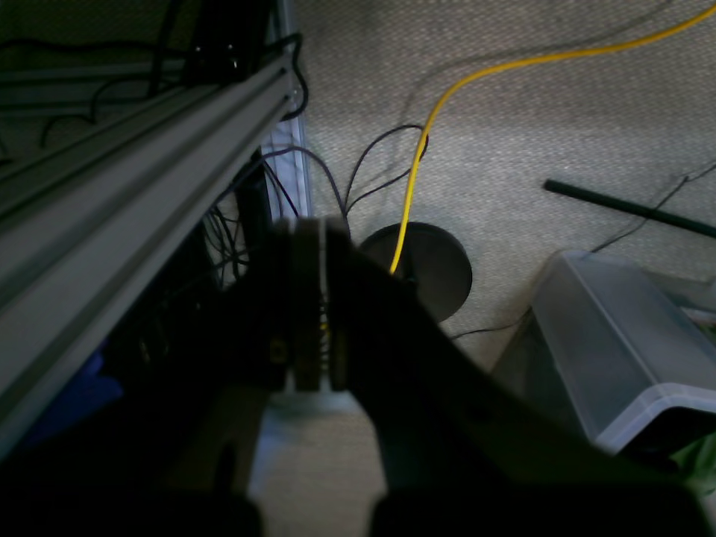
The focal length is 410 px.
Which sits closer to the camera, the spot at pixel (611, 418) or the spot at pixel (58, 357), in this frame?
the spot at pixel (58, 357)
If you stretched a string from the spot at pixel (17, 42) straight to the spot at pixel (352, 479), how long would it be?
about 1297 millimeters
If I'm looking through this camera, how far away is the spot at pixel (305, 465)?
about 1221 millimeters
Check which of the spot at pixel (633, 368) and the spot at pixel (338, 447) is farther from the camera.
the spot at pixel (338, 447)
